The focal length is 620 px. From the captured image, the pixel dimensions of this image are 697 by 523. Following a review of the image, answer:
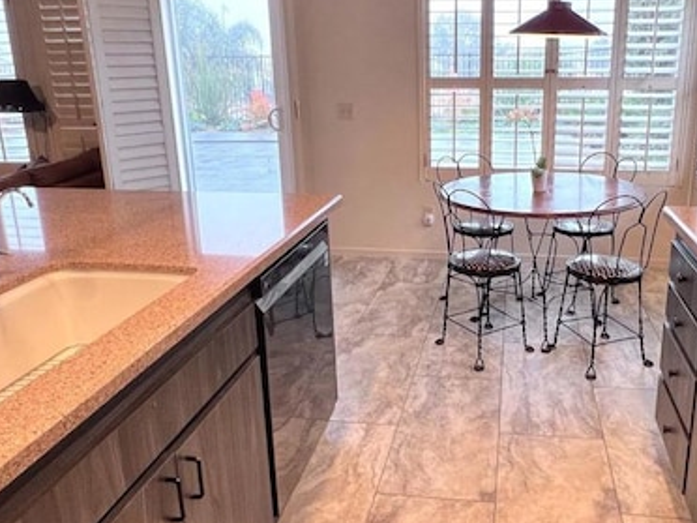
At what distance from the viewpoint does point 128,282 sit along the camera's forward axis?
69.5 inches

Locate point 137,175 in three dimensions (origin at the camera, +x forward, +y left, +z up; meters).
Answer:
(4.61, 1.47, 0.63)

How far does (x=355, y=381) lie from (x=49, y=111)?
391cm

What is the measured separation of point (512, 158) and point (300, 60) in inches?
66.6

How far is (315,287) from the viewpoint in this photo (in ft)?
7.54

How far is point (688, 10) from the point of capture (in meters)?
3.66

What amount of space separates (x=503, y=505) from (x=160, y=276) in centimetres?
138

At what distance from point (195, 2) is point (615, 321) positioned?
147 inches

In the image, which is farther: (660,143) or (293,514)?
(660,143)

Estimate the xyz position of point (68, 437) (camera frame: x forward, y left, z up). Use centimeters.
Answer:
(112, 45, -29)

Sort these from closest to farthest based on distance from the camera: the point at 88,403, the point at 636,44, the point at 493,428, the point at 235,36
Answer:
the point at 88,403, the point at 493,428, the point at 636,44, the point at 235,36

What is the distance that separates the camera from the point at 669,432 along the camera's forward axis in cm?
211

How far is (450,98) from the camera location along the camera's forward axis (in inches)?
168

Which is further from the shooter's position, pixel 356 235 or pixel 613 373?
pixel 356 235

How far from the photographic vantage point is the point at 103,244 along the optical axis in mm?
1943

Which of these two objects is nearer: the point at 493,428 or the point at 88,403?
the point at 88,403

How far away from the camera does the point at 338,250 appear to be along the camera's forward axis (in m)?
4.89

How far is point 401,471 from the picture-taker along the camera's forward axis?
7.80 ft

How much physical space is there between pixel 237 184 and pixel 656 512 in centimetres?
388

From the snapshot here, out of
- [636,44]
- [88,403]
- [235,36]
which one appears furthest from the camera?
[235,36]

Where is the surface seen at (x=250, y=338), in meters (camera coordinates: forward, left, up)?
(1.80, 0.27, -0.21)

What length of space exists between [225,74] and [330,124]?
2.98 ft

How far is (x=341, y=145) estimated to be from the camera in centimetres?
461
